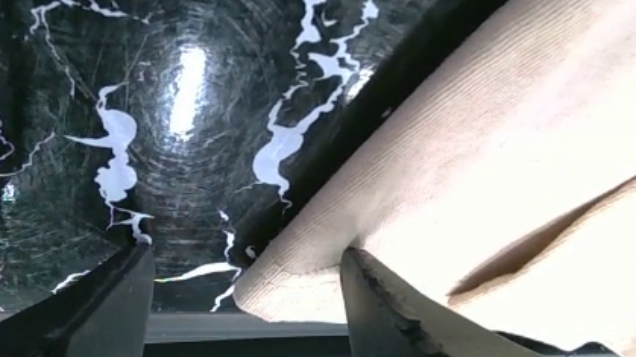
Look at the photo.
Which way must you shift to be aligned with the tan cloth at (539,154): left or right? That's right.
